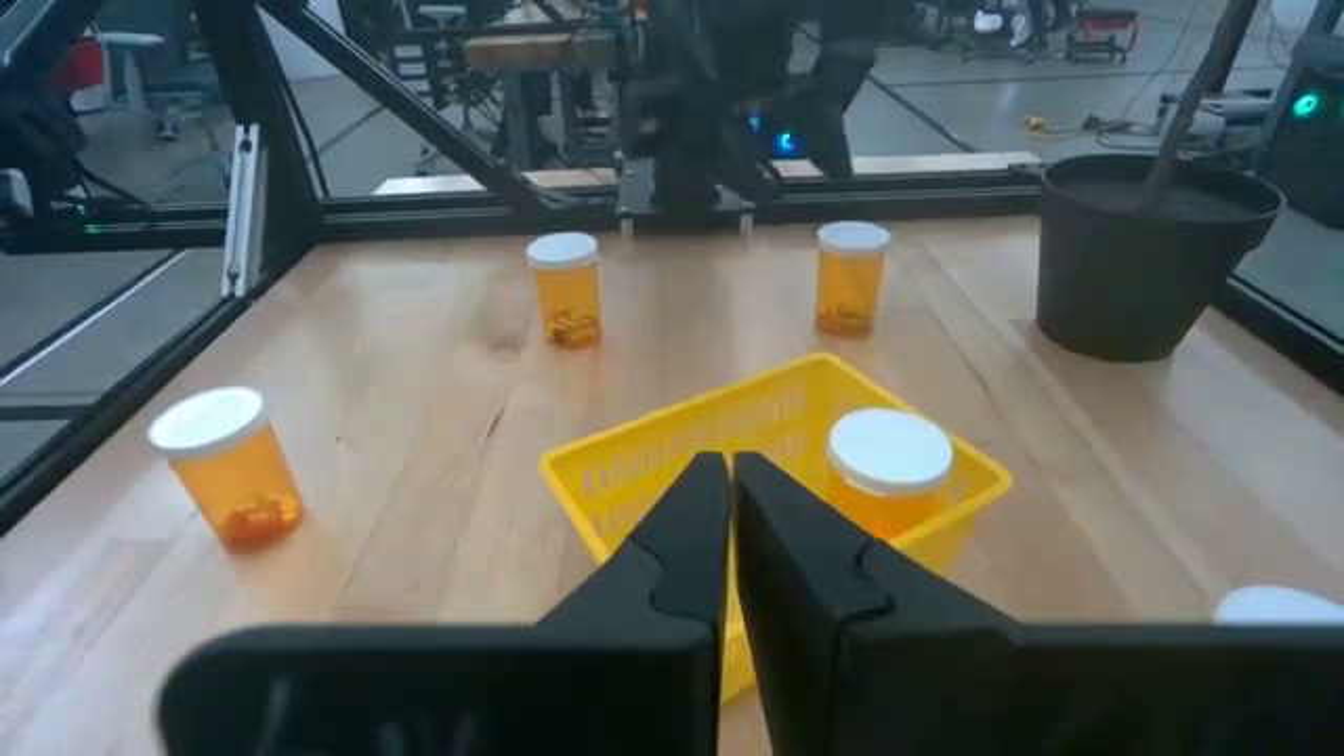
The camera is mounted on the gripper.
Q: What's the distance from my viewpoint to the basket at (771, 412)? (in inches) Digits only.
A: 13.0
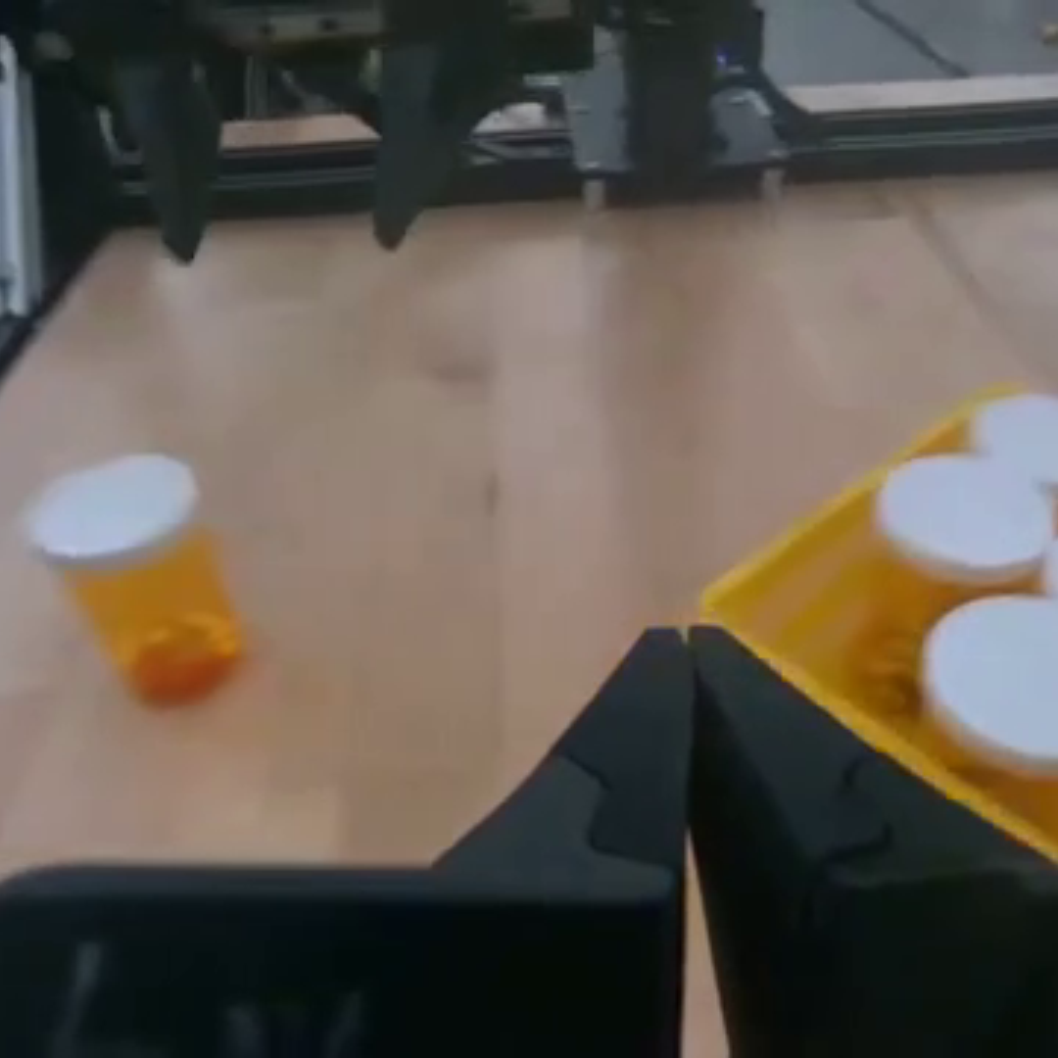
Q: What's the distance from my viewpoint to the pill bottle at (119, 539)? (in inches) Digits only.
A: 10.2
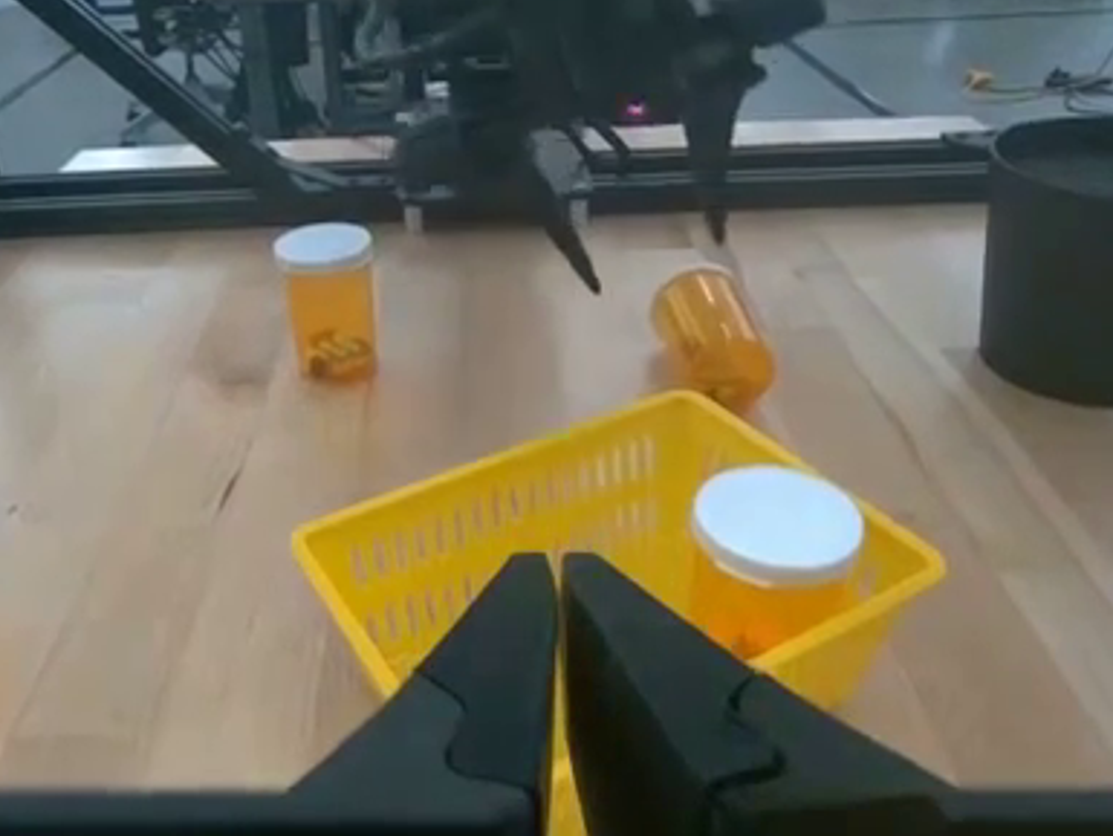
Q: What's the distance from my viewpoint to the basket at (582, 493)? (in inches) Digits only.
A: 12.8
